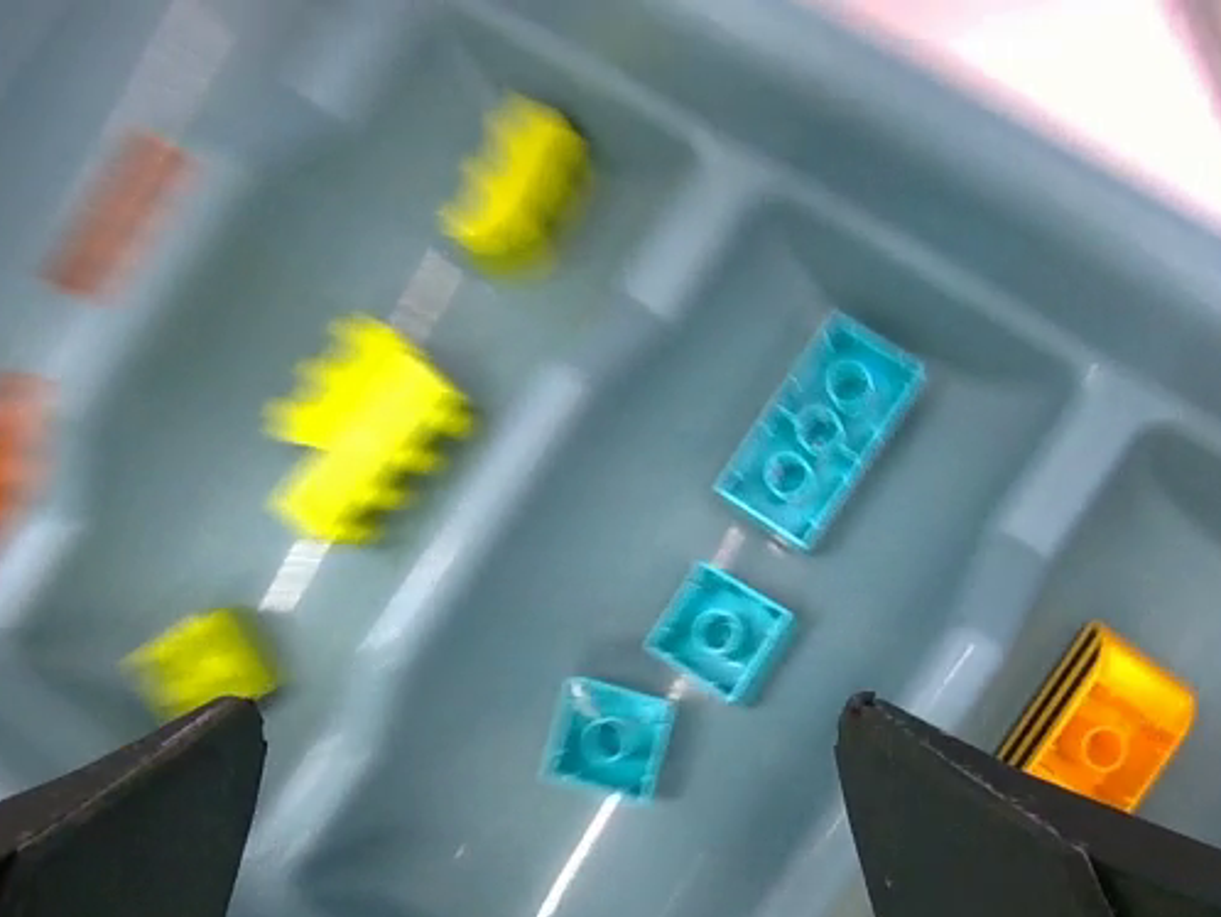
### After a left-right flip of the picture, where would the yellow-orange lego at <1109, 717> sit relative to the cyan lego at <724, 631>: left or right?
left

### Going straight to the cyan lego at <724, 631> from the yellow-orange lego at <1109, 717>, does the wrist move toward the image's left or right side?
left

